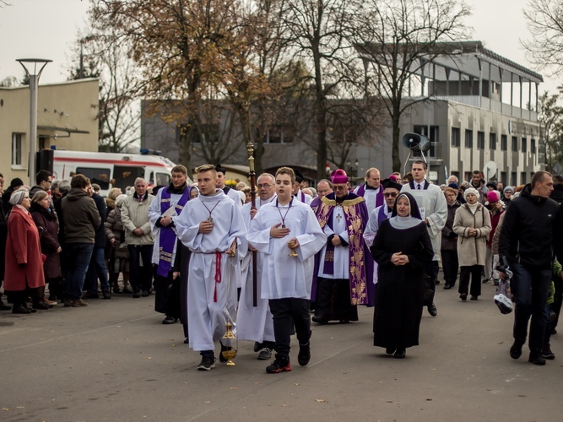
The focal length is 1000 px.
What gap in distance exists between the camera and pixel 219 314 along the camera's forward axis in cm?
950

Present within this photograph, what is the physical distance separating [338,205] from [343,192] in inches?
7.2

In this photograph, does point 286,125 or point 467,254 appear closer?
point 467,254

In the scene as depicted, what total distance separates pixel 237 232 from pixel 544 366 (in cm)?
328

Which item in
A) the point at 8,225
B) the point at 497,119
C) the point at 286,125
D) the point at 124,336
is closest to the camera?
the point at 124,336

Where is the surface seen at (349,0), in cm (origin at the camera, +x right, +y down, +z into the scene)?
(260, -810, 3830)

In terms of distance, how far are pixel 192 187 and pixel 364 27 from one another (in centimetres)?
2690

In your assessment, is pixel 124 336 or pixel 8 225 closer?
pixel 124 336

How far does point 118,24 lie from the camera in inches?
1130

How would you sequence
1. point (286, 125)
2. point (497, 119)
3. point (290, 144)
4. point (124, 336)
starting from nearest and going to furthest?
point (124, 336) < point (286, 125) < point (290, 144) < point (497, 119)

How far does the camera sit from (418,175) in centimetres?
1411

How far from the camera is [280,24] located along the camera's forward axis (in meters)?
38.6

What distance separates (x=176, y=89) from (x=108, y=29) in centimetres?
407

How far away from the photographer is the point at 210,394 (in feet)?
27.0

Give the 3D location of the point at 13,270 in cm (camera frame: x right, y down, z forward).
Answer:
(-378, 84, 1399)

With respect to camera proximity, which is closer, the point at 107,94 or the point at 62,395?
the point at 62,395

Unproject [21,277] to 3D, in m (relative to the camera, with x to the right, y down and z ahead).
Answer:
(-3.67, 0.93, 14.02)

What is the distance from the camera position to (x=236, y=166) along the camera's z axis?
57453 mm

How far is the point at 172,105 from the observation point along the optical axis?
29371 mm

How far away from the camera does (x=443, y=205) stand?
14.2 metres

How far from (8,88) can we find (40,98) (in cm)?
290

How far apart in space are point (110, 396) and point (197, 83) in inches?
801

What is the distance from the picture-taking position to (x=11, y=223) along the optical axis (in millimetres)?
13992
